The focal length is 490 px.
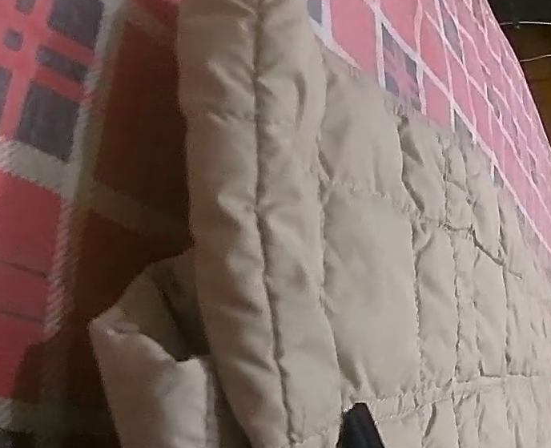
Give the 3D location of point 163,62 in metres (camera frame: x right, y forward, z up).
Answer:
(-0.030, 0.129, 0.045)

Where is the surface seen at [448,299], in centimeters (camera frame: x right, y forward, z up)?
(6.6, 17.8, -2.7)

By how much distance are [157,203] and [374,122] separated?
7.8cm

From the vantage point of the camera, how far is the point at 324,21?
0.194 metres

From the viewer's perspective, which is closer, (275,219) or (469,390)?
(275,219)

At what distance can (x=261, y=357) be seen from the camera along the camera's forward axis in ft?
0.280

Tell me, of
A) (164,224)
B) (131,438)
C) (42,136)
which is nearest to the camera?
(131,438)

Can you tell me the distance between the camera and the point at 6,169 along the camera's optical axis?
9.3 centimetres

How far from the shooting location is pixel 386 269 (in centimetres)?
14.4

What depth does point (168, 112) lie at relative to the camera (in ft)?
0.421

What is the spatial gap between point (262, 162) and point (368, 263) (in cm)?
5.4

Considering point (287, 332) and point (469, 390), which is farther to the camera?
point (469, 390)

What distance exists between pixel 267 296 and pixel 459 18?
0.364 metres

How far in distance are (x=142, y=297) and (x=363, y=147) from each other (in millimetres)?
87

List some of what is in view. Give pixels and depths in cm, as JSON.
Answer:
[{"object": "padded jacket", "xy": [345, 242], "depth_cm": 13.1}]

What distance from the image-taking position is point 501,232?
25.0 cm

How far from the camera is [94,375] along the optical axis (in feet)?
0.339

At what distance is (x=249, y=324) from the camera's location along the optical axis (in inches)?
3.41
